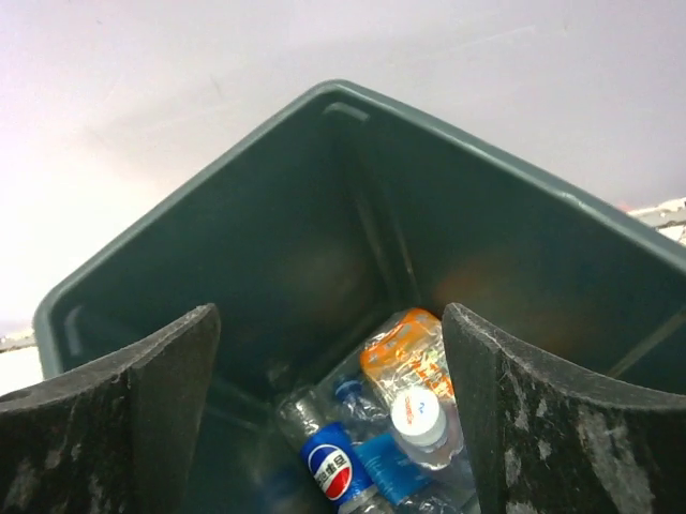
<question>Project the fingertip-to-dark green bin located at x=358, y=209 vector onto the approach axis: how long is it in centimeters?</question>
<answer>21.5</answer>
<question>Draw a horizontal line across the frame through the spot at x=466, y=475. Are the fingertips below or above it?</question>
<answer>above</answer>
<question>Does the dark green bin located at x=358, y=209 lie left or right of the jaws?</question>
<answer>right</answer>
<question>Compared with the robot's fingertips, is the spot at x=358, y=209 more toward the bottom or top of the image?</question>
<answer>top</answer>
